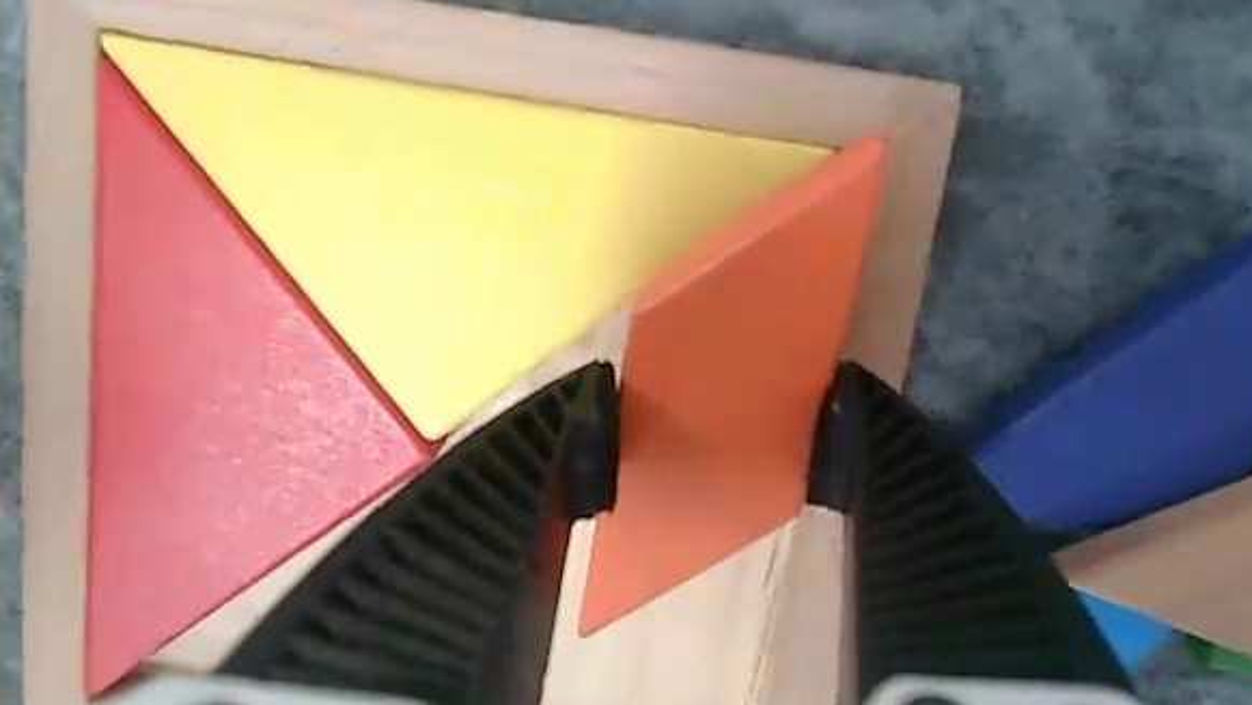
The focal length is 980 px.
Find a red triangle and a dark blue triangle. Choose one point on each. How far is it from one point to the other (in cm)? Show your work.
Red triangle: at (205, 412), depth ≈ 14.3 cm
Dark blue triangle: at (1164, 361), depth ≈ 13.2 cm
Offset across the image ≈ 13.4 cm
Depth offset = 14.3 − 13.2 = 1.1 cm
Total distance = √(offset across the image² + depth offset²) = √(13.4² + 1.1²) = 13.4 cm
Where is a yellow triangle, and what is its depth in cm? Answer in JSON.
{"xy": [432, 208], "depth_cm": 13.5}
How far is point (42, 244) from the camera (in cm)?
13.9
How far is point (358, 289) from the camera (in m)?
0.14
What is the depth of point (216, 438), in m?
0.14
